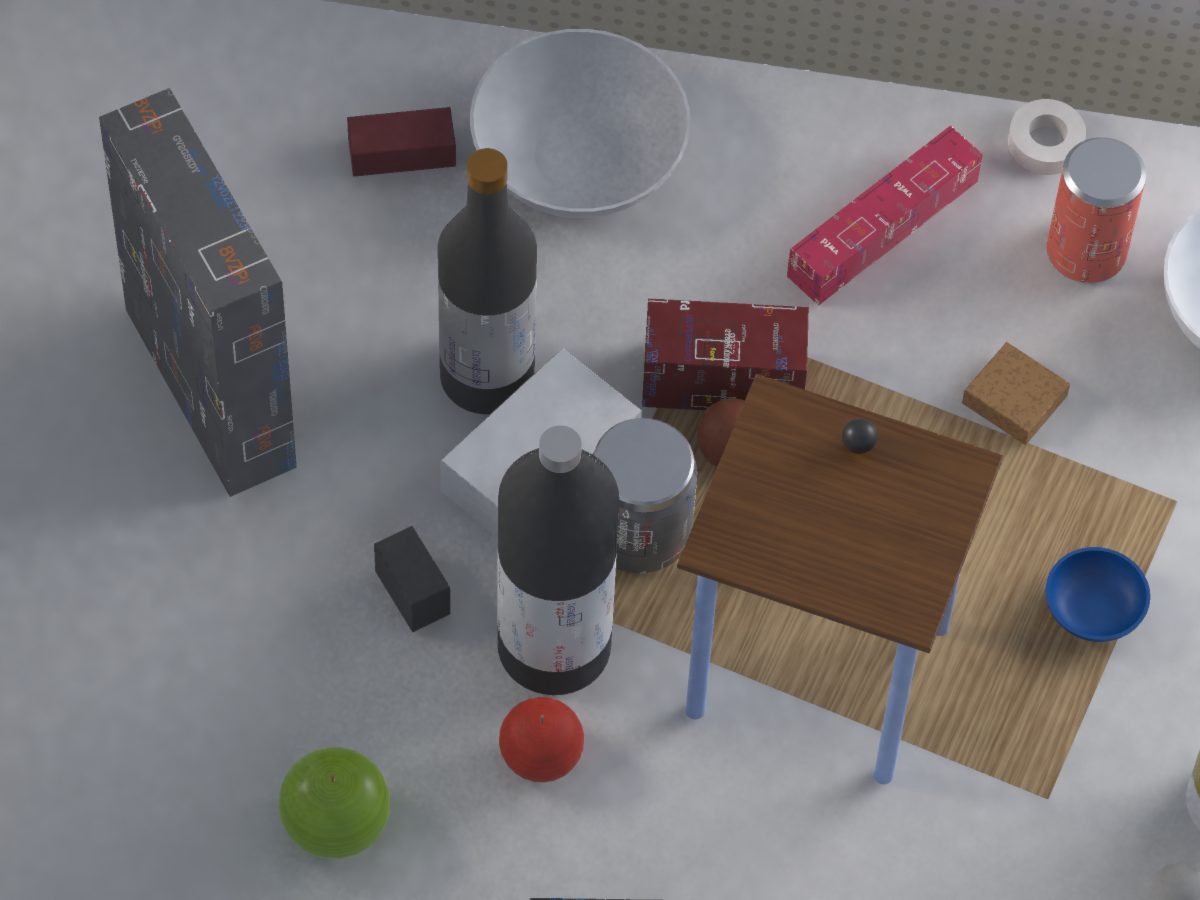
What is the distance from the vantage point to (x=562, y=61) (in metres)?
3.52

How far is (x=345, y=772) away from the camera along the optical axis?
314.7 cm

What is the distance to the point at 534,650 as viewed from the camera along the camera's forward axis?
10.524 ft

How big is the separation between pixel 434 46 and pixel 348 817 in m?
0.75

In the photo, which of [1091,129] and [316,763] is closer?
[316,763]

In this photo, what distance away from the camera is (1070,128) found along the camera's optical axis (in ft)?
11.54

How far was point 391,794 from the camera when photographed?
3.22 metres

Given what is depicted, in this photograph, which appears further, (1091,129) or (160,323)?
(1091,129)

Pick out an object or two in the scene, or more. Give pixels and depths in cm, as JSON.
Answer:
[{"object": "bottle", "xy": [556, 565], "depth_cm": 308.5}, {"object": "can", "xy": [1095, 209], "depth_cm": 336.7}]

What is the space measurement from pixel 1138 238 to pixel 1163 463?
21.2 centimetres

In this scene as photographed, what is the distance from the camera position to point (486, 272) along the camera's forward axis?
3219mm

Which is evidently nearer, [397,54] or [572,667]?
[572,667]

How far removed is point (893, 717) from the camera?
3.14 metres

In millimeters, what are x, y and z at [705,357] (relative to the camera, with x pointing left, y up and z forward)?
(-83, 73, 3339)

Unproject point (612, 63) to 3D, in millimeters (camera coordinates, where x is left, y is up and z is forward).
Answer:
(-10, 320, 3521)

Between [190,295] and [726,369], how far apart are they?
17.62 inches

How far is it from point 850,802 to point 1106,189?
1.756 ft

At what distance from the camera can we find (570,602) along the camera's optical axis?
3.14 metres
